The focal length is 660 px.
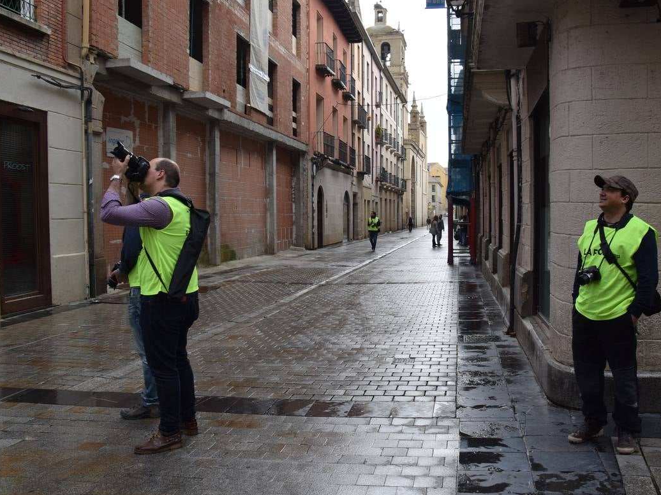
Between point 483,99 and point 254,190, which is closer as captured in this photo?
point 483,99

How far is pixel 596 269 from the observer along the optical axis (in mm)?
3972

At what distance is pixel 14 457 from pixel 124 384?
5.79 feet

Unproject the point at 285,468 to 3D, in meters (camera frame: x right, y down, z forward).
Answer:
(-0.26, 1.30, 3.89)

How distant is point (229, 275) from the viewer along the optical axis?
1641 cm

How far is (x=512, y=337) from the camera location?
7787 millimetres

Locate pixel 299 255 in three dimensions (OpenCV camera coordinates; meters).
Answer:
(-1.10, 0.30, 23.72)

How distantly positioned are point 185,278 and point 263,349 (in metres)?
3.41

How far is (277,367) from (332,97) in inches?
1064

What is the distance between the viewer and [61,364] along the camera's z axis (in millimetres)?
6756

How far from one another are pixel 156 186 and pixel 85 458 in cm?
174

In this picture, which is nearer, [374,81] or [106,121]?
[106,121]

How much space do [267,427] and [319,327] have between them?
4134 millimetres

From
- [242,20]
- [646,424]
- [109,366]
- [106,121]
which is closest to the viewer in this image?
[646,424]

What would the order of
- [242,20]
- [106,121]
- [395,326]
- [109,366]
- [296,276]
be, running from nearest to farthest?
1. [109,366]
2. [395,326]
3. [106,121]
4. [296,276]
5. [242,20]

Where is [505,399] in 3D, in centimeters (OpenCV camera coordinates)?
(140, 122, 519)

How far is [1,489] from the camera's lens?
3687mm

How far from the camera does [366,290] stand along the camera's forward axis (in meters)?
12.9

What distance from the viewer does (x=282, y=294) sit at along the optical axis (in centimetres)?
1255

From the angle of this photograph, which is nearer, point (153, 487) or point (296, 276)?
point (153, 487)

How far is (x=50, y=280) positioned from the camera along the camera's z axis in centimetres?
1075

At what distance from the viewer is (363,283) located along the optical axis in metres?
14.2

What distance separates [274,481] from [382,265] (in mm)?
15682
